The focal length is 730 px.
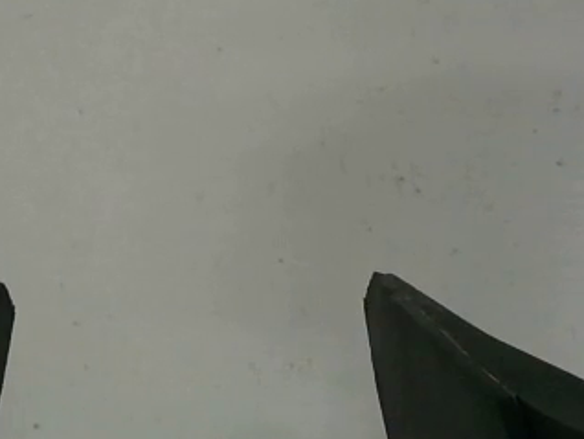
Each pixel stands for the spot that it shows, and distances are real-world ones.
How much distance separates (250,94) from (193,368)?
0.109 m

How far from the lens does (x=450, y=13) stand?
0.250 meters

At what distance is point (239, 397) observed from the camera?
26.3cm

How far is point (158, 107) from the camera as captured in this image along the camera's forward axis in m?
0.310

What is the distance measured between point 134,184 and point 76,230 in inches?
1.51

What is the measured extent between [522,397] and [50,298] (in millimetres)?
271

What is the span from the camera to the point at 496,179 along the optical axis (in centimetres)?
23.1

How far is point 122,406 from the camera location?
288 mm

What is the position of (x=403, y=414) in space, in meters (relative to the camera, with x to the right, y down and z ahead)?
(0.019, 0.033, 0.127)

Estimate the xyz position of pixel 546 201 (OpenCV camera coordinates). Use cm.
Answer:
(7.5, -0.6, 22.4)

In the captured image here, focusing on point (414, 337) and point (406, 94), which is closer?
point (414, 337)

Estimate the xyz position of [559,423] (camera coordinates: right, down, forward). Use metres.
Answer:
(0.027, 0.021, 0.077)

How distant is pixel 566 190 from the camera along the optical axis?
0.222 m

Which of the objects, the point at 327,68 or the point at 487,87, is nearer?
the point at 487,87

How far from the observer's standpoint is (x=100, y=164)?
319 mm

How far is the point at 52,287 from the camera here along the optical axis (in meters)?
0.322

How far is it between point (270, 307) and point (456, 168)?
3.18 inches

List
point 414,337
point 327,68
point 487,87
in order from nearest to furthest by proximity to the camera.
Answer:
point 414,337
point 487,87
point 327,68

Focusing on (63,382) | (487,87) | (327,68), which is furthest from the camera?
(63,382)

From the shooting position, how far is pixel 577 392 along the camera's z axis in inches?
3.53

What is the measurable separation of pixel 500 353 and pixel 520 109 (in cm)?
14.6

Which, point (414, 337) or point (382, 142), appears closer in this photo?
point (414, 337)

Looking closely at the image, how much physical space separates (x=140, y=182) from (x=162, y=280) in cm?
4.4
